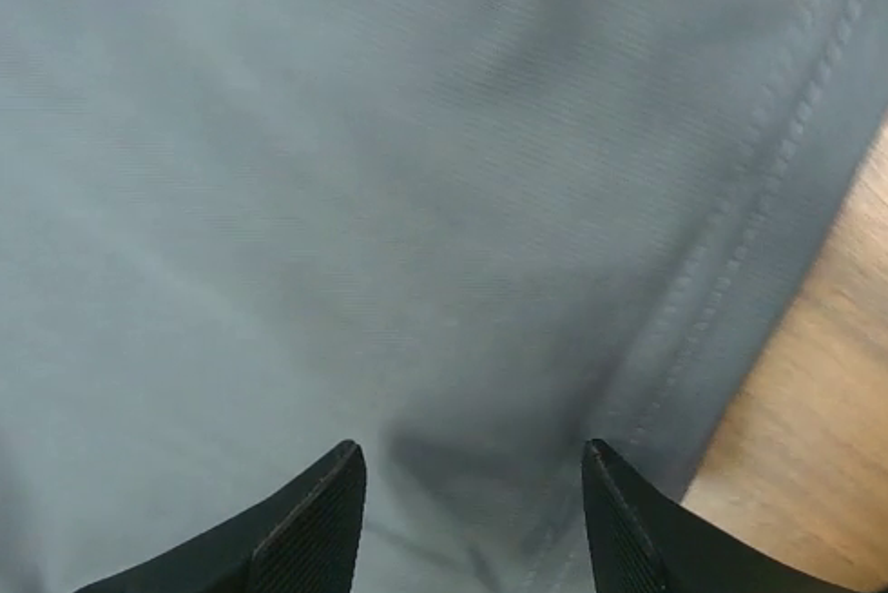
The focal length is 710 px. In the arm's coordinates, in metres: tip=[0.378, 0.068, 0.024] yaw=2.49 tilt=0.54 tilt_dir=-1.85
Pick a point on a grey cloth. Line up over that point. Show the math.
Grey cloth: pixel (466, 200)
Spot straight below the gripper: (480, 434)
Gap right in the image ~ -0.001 m
Gap up in the image ~ 0.051 m
Image right, in the arm's axes = (cos(yaw), sin(yaw)) = (cos(2.49), sin(2.49)) = (-0.795, 0.606)
Image up, in the arm's axes = (-sin(yaw), cos(yaw)) = (-0.606, -0.795)
Move = gap right * image right + gap up * image up = -0.001 * (-0.795, 0.606) + 0.051 * (-0.606, -0.795) = (-0.030, -0.041) m
New position = tip + move = (0.378, 0.068) + (-0.030, -0.041) = (0.348, 0.027) m
Distance to move = sqrt((-0.030)**2 + (-0.041)**2) = 0.051 m
Lined up before the move (within 0.02 m)? 0.051 >= 0.02, so no
